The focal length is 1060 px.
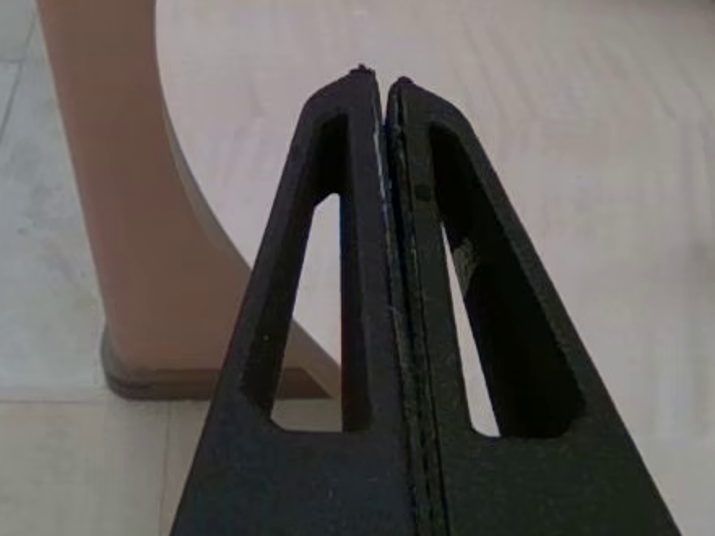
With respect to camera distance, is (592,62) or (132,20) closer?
(592,62)

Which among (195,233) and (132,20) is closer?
(132,20)

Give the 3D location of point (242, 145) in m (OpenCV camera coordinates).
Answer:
(-0.040, -0.042, 0.360)

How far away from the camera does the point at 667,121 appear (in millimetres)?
384

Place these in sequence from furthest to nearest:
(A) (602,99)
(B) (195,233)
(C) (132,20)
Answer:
(B) (195,233) → (C) (132,20) → (A) (602,99)

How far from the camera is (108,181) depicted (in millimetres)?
940

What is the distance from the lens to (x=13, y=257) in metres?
1.273

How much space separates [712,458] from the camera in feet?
0.959

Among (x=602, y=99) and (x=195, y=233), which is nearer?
(x=602, y=99)

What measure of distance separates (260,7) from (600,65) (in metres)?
0.134

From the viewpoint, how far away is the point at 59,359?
3.891 feet

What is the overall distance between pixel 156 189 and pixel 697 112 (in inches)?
25.18

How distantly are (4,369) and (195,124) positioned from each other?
2.910 feet

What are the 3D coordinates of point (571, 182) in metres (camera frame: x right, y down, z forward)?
(0.070, -0.029, 0.359)

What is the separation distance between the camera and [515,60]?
1.325 feet

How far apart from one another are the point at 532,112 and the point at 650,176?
1.88 inches

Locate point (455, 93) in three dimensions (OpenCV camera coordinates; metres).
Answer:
(0.035, -0.064, 0.389)

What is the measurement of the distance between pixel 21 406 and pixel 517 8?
0.873 metres

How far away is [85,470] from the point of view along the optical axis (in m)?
1.104

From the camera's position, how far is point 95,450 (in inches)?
44.13

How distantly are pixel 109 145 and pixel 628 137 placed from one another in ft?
2.022

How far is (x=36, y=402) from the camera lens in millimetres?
1151

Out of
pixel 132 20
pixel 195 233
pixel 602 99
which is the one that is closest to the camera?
pixel 602 99
